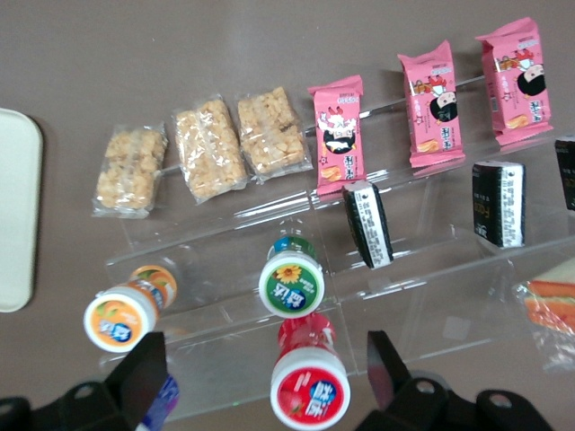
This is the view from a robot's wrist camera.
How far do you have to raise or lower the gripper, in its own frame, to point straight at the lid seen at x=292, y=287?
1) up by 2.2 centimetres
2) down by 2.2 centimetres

2

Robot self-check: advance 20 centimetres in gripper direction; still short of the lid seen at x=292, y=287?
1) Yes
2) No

2

